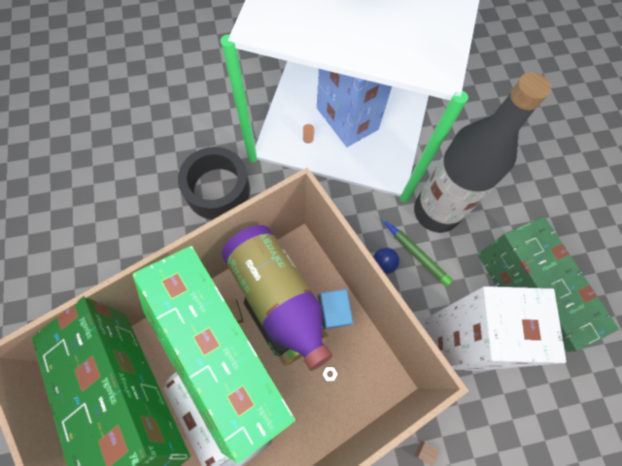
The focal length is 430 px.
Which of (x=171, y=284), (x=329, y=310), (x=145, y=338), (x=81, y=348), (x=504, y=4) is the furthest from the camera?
(x=504, y=4)

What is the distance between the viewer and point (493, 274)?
0.635m

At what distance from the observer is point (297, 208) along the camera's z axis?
592 millimetres

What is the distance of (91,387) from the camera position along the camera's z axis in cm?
39.6

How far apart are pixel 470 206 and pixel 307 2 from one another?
1.072ft

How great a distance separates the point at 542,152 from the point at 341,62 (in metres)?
0.447

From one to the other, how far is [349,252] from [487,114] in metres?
0.412

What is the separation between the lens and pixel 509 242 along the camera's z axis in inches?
22.25

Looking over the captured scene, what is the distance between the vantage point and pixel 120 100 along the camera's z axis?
73.8 cm

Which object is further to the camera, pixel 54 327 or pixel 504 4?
pixel 504 4

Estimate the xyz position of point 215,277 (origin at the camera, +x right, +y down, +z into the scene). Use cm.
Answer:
(-14.2, 6.6, 63.4)

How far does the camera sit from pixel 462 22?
1.582 ft

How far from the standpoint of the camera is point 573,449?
0.569 metres

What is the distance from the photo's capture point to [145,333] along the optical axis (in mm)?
604

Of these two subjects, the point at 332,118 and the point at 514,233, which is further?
the point at 332,118

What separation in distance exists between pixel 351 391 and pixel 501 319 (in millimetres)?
254

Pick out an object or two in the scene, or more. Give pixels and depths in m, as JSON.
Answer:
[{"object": "box", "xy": [105, 391], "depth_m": 0.390}, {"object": "block", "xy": [427, 452], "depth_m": 0.545}]

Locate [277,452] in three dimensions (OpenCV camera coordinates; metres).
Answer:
(-0.044, 0.287, 0.557)
